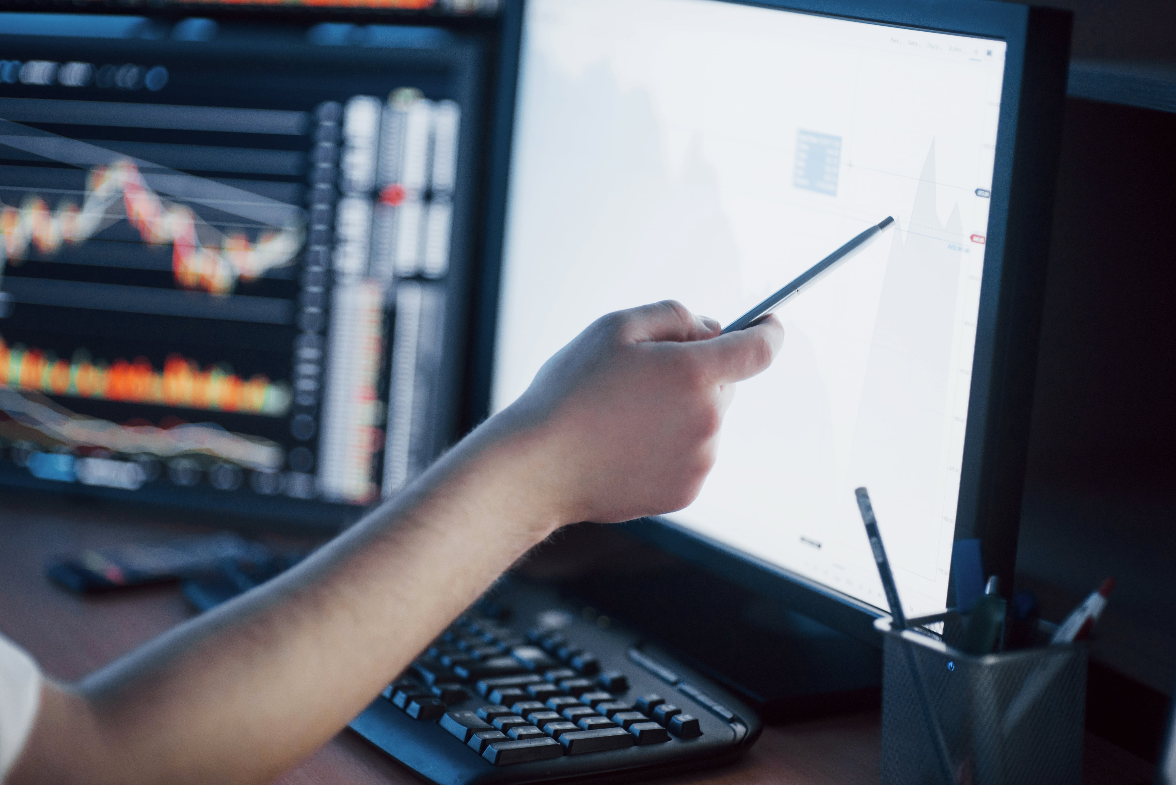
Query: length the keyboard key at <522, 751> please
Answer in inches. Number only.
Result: 1.4
